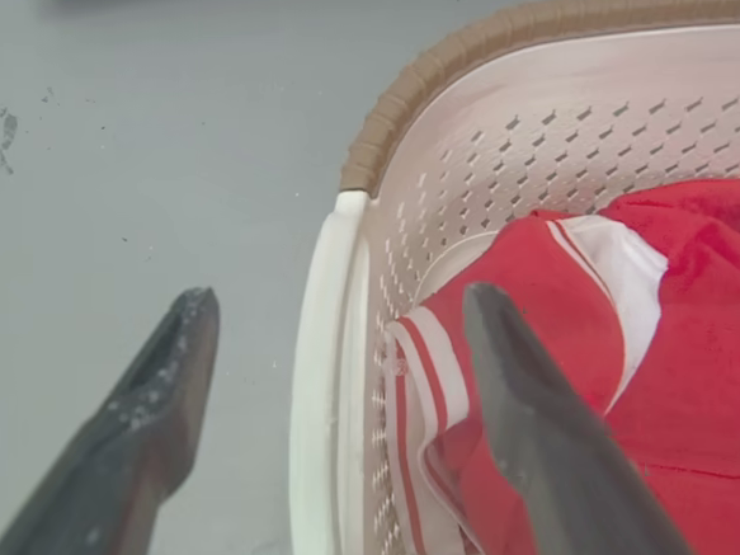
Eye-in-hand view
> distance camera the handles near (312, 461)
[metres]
0.149 metres
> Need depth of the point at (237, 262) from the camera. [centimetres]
34.1 centimetres
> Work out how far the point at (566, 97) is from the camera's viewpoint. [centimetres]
21.3 centimetres
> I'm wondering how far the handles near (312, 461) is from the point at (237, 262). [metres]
0.208 metres
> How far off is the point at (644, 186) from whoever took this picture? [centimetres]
27.0 centimetres
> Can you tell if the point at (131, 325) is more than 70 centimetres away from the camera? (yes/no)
no
